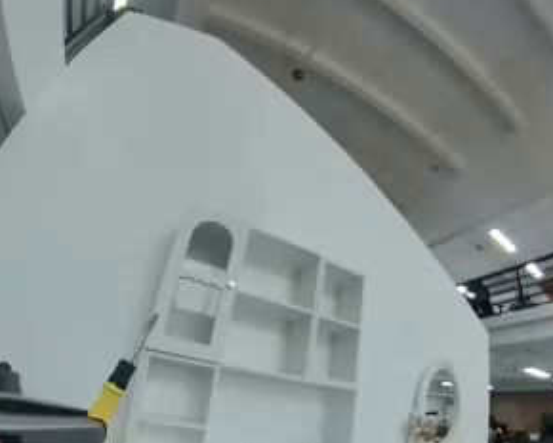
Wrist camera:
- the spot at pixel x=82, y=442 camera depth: 13.7 centimetres
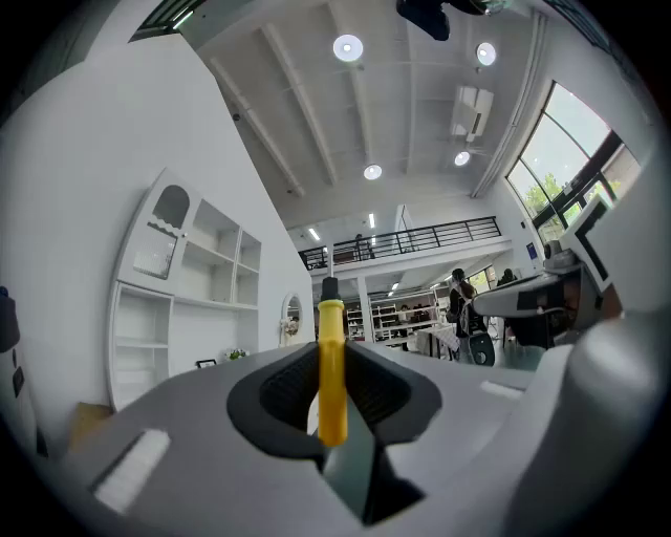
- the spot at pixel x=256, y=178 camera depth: 180.4 centimetres
